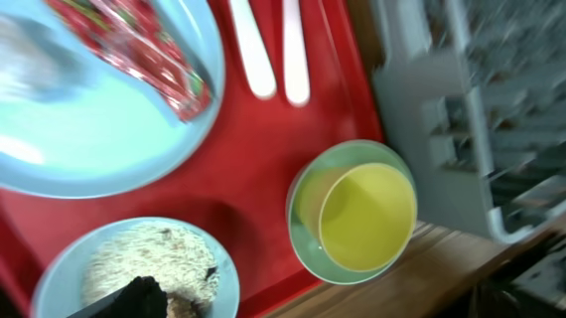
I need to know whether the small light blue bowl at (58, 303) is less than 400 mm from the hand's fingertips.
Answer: Yes.
